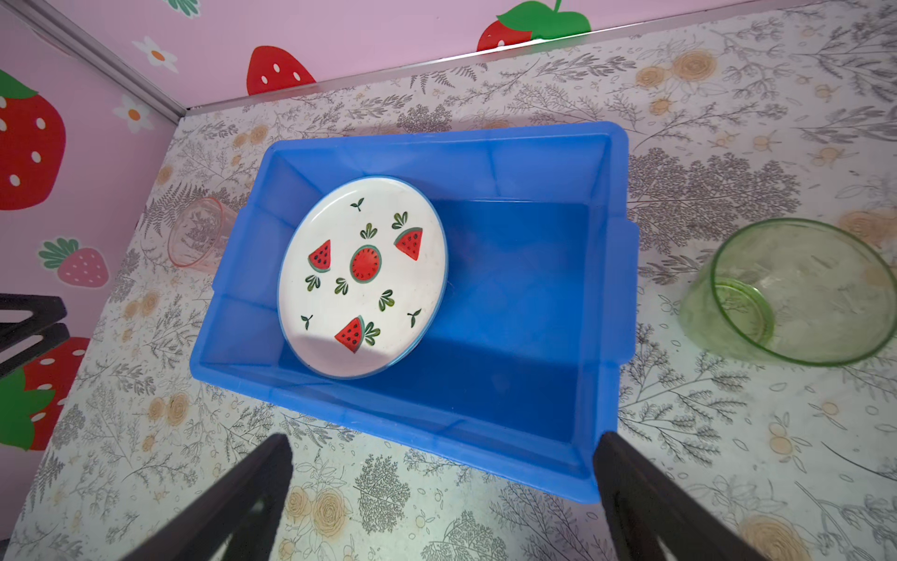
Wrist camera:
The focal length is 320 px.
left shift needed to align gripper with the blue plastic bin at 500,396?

no

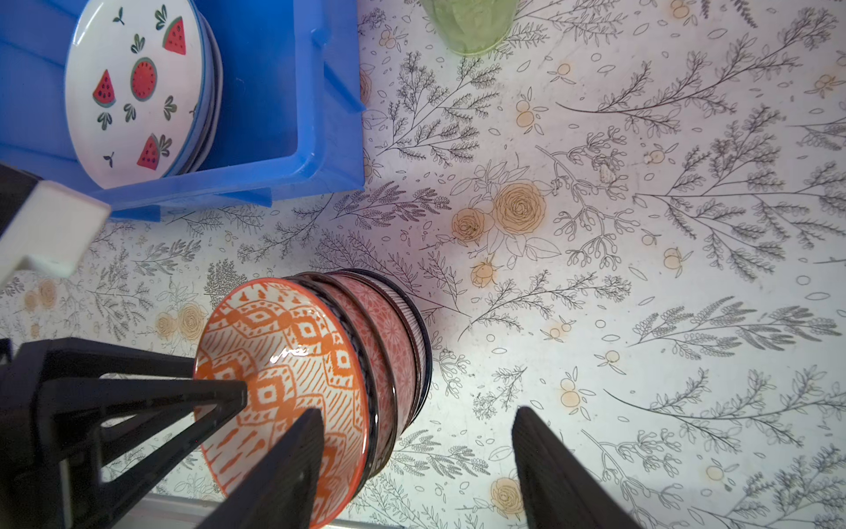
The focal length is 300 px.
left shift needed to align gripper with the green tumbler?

no

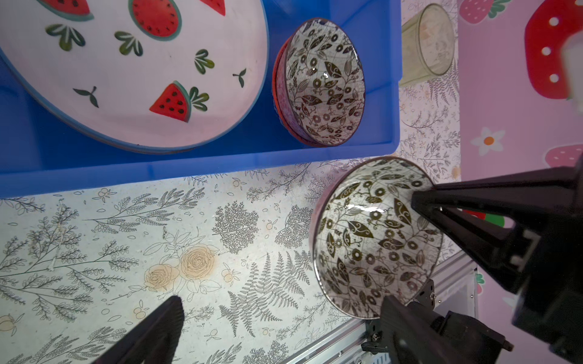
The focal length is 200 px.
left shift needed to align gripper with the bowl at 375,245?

no

